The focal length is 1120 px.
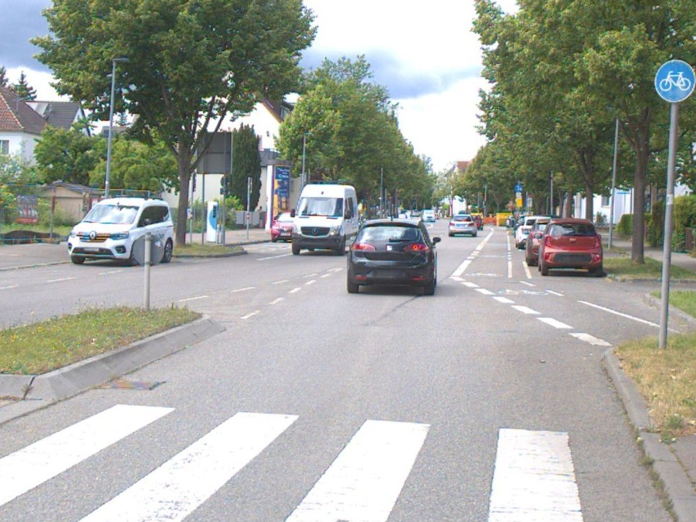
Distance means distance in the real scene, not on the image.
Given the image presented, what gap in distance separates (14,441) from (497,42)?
27.5m

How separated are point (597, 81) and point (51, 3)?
19513mm

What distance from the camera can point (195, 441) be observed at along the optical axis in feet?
24.8

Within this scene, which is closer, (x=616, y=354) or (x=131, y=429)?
(x=131, y=429)

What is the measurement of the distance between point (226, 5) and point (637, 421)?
30.2 m

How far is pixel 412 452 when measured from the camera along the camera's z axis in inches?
291

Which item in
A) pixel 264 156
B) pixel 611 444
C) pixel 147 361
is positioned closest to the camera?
pixel 611 444

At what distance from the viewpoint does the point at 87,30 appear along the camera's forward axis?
3705 centimetres

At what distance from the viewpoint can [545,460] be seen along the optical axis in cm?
730

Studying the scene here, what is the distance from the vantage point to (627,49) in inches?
1123

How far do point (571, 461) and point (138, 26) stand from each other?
99.1 ft

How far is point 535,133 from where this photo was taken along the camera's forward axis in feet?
162

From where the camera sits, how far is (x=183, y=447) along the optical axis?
7381 mm

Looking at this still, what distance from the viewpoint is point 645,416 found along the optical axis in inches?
337

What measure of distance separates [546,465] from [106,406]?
3528mm

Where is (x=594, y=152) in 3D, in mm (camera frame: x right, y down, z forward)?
(11647, -4918, 53063)

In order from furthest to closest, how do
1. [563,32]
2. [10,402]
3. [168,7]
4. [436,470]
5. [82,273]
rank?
[168,7], [563,32], [82,273], [10,402], [436,470]

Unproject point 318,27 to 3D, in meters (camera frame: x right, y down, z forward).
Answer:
(-1.03, -7.78, 38.81)

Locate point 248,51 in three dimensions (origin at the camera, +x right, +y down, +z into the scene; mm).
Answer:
(-3539, -7067, 39368)

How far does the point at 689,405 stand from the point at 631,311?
33.4 feet

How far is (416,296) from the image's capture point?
2135 cm

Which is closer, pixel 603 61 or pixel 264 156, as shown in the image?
pixel 603 61
